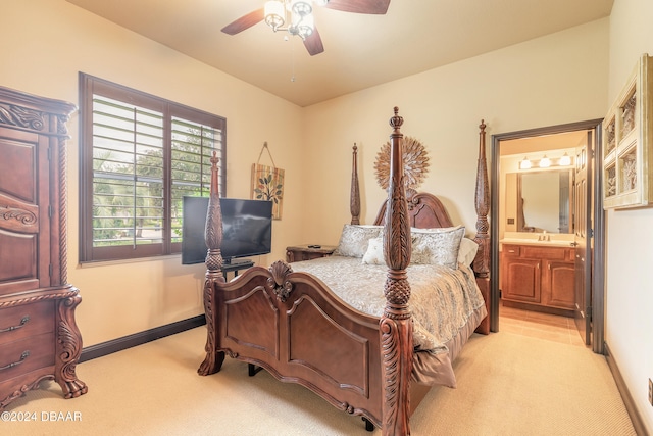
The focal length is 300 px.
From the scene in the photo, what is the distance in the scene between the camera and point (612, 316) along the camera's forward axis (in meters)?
2.45

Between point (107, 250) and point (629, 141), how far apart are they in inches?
154

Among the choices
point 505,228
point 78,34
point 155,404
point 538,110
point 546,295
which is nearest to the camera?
point 155,404

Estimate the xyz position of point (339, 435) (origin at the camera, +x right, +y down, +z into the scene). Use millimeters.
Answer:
(72, 1231, 1716)

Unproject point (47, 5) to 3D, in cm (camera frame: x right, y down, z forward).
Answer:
(-219, -166, 238)

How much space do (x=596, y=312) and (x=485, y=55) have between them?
278 cm

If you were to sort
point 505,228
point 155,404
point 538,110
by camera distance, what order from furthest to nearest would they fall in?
1. point 505,228
2. point 538,110
3. point 155,404

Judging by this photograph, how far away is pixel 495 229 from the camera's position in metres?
3.24

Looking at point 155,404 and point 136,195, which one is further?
point 136,195

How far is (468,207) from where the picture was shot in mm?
3398

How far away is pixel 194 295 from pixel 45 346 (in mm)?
1423

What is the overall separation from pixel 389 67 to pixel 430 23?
32.6 inches

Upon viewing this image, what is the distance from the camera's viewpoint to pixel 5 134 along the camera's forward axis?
6.17 feet

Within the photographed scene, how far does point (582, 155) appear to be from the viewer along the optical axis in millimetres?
3225

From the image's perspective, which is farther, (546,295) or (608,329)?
(546,295)

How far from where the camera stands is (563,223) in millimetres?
4227

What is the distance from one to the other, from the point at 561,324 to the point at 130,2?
537 centimetres

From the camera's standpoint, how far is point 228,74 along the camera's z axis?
12.1 feet

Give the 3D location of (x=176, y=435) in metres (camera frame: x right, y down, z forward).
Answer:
(-0.85, 1.22, 1.71)

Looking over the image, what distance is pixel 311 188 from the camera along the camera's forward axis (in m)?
4.74

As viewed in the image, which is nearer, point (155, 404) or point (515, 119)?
point (155, 404)

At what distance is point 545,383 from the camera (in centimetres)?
224

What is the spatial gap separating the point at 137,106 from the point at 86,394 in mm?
2427
